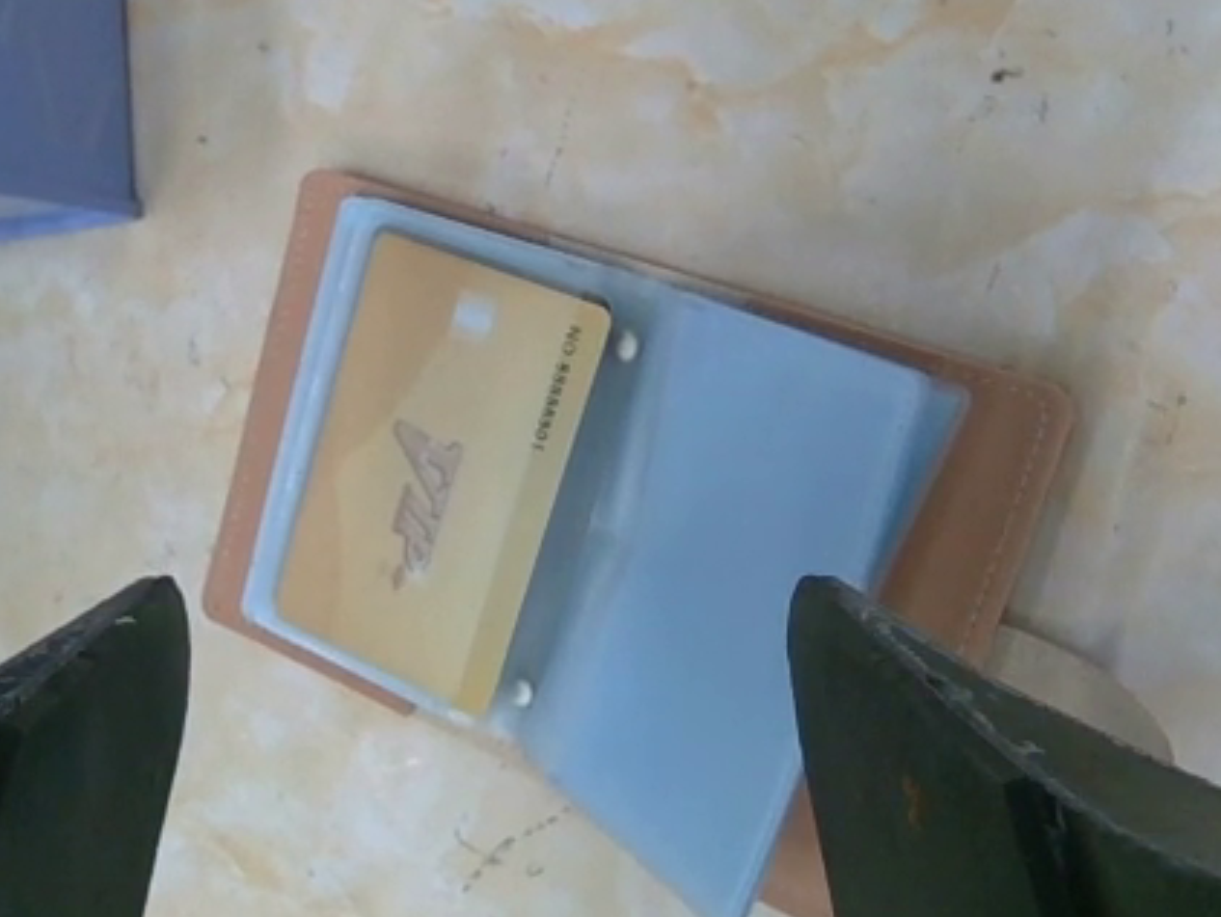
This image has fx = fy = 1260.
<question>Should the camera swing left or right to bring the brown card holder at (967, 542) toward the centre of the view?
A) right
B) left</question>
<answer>A</answer>
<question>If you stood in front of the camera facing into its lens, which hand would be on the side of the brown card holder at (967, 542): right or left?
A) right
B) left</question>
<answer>B</answer>
